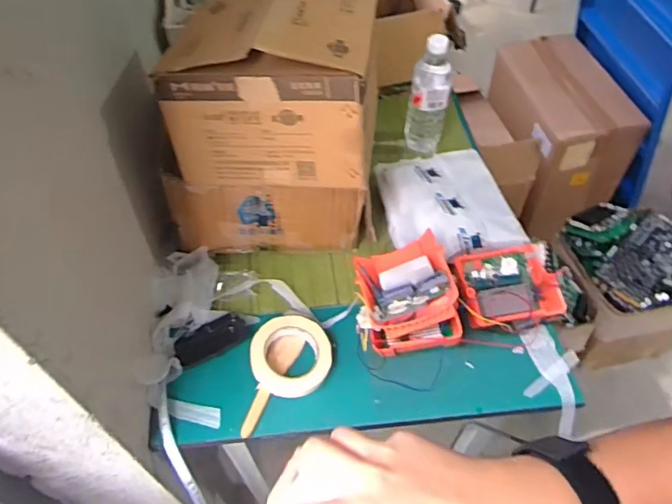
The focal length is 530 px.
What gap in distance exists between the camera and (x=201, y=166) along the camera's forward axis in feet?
2.420

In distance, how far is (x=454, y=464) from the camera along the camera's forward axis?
0.993 feet

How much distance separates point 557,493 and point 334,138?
480 millimetres

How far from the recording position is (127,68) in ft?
2.709

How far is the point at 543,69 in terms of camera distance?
1627 millimetres

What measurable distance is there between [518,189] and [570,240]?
215 millimetres

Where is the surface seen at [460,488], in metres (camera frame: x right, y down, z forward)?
(0.068, 0.129, 0.296)

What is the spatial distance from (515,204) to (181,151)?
0.975 m

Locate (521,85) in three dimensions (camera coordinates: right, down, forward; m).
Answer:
(0.563, -0.510, 1.673)

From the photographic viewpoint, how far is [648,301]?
133.7 cm

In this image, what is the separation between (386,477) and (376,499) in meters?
0.013

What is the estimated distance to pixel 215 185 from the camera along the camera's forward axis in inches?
30.16

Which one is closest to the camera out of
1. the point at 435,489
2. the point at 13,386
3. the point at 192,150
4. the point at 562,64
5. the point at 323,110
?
the point at 435,489

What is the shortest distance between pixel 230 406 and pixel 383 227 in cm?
39.7

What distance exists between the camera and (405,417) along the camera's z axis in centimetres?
75.4

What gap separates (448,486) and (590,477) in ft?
0.243

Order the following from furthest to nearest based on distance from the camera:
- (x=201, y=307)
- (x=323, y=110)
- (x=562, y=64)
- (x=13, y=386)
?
(x=562, y=64)
(x=201, y=307)
(x=323, y=110)
(x=13, y=386)

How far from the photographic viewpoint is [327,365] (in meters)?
0.773

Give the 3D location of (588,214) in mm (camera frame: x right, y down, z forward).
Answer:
(675, -102, 1480)

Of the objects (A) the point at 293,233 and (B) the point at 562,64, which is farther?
(B) the point at 562,64

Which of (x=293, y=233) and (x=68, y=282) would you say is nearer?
(x=68, y=282)

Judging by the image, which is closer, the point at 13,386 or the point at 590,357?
the point at 13,386

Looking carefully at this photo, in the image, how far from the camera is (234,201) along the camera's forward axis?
31.14 inches
